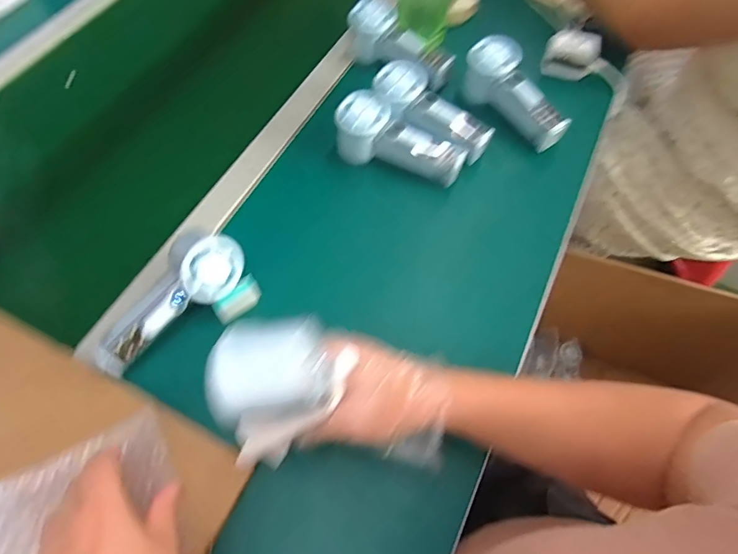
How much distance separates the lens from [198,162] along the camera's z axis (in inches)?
57.19

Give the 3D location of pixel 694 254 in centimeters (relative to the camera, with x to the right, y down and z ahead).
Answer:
(57.0, -4.0, 82.6)

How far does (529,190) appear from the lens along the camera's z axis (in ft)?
1.939

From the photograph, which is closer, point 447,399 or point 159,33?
point 447,399

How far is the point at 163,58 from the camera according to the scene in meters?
1.285

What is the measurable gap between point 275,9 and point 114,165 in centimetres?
64.9

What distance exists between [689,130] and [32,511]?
97.5cm

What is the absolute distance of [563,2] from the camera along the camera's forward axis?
2.282 ft

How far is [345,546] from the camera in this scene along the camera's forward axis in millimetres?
364

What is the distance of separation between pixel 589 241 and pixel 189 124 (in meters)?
1.183

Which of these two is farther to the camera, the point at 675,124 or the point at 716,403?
the point at 675,124

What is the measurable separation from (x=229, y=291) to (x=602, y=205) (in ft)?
2.194

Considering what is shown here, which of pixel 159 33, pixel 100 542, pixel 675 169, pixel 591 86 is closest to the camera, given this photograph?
pixel 100 542

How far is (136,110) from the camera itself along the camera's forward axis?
131.1 cm

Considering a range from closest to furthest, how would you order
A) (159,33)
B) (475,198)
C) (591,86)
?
(475,198)
(591,86)
(159,33)

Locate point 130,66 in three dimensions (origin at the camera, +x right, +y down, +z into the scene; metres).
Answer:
(-0.688, -0.607, 1.279)

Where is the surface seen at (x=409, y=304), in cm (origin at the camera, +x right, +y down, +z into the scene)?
(5.6, 3.8, 63.9)

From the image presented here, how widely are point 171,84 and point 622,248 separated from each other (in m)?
1.263

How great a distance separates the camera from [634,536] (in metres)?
0.243

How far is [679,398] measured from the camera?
355 mm

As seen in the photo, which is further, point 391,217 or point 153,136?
point 153,136

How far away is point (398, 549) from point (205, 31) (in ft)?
4.439

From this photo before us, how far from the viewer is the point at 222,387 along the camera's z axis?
27.0 cm
